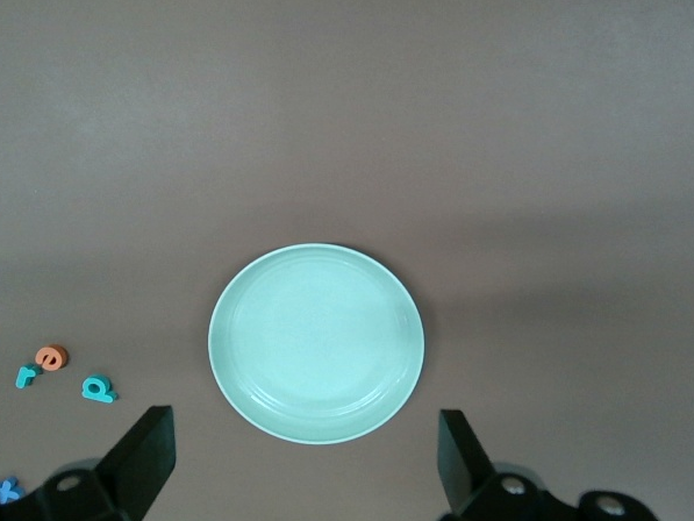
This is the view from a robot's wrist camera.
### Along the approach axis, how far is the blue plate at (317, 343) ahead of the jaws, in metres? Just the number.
0.267

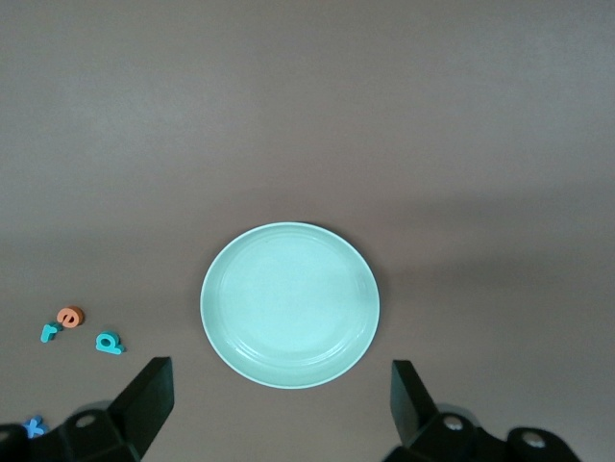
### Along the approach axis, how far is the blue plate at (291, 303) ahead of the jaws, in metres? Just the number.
0.265

